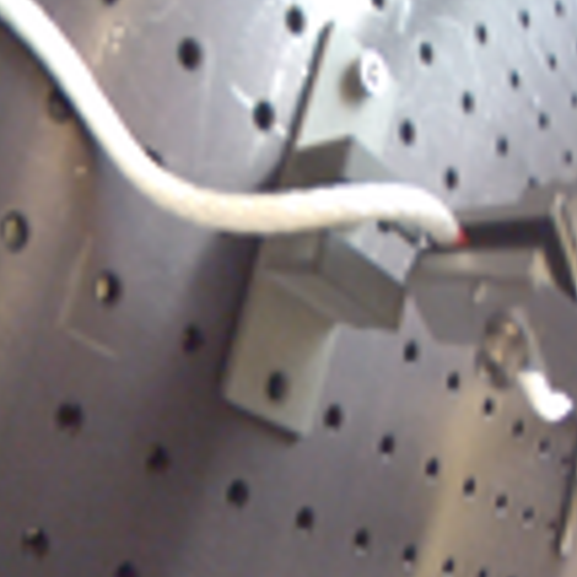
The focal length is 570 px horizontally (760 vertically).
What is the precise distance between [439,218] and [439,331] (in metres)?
0.023

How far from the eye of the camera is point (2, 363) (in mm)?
116

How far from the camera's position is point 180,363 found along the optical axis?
0.464 feet

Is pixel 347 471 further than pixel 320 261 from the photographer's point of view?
Yes

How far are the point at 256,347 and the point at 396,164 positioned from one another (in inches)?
2.68

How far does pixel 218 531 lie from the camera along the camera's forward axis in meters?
0.149

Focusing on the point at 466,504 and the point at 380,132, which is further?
the point at 466,504

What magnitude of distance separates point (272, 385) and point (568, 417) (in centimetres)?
17.3

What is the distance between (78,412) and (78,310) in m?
0.019

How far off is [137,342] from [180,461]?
0.026 m

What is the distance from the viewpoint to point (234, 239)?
0.487 ft

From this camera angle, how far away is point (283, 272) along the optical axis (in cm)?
14.2

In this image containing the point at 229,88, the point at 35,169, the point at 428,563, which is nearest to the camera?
the point at 35,169

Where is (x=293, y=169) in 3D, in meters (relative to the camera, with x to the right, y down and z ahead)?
(0.001, -0.024, 0.152)

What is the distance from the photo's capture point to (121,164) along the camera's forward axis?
12.3 cm

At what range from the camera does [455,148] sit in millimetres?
197

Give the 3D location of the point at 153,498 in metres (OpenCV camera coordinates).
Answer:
(-0.034, 0.040, 0.138)

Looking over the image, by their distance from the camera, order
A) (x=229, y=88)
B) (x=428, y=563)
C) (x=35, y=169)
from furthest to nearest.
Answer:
1. (x=428, y=563)
2. (x=229, y=88)
3. (x=35, y=169)

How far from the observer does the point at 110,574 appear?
132mm

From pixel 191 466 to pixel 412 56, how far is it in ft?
0.401

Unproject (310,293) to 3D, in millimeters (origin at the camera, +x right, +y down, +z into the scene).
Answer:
(6, 1, 147)

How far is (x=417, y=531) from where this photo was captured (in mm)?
193
